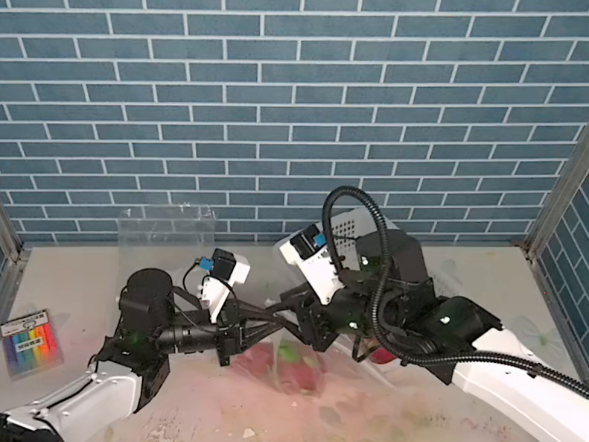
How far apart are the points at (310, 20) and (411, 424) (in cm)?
69.8
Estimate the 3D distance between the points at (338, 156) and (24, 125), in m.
0.605
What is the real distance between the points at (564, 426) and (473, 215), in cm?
81.9
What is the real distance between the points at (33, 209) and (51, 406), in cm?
77.7
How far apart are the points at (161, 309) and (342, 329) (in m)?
0.226
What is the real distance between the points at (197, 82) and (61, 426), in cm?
68.0
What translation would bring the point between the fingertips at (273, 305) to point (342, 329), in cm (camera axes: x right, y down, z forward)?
8.1, 2.6, -9.3
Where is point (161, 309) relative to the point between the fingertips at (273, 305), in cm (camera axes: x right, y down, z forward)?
-14.4, 0.3, -7.0
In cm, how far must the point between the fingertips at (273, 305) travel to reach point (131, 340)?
19.8
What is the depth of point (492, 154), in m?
1.092
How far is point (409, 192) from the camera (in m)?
1.161
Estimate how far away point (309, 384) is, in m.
0.888
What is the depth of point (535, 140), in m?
1.069
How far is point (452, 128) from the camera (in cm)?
104.3
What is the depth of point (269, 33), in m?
0.900
